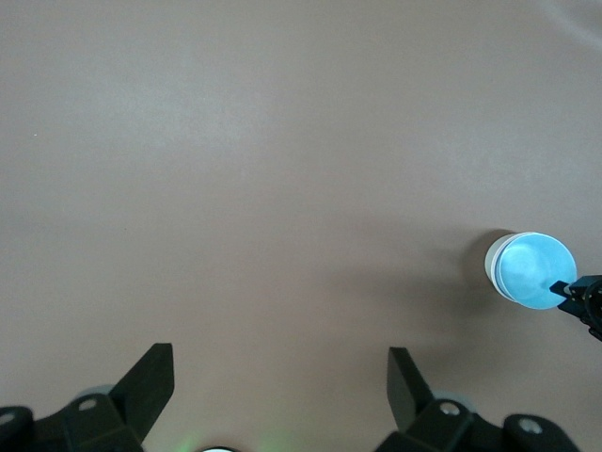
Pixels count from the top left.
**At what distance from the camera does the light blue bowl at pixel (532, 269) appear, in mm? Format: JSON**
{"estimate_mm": 609}

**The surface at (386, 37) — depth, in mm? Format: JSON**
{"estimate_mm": 578}

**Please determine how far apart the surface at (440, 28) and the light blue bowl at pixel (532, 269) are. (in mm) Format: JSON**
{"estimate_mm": 424}

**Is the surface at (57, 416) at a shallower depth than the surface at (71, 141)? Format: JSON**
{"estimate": true}

